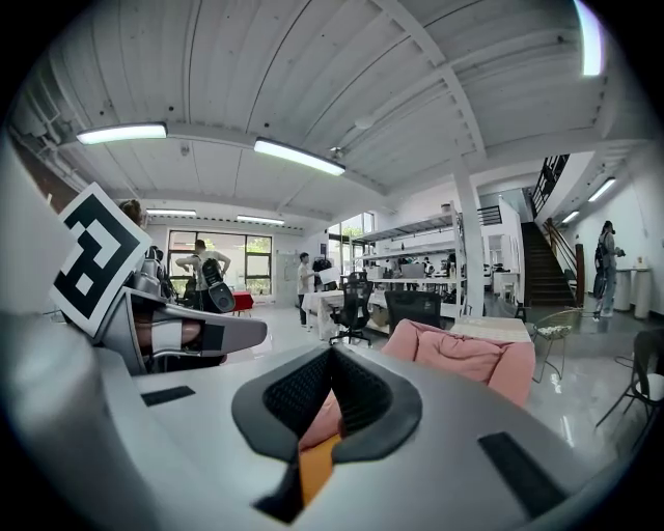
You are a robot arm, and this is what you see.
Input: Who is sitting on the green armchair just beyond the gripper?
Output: The armchair is pink, and nobody is sitting on it.
Input: depth from camera for the surface at (x=275, y=231)
Output: About 16.2 feet.
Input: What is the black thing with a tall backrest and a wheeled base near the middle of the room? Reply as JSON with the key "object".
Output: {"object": "office chair"}
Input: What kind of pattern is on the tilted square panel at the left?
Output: It has a blocky black-and-white pattern, like a fiducial marker.
Input: Judge whether the cushion located at (x=454, y=356) lies more than 0.7 feet away from the camera. Answer yes or no.
Output: yes
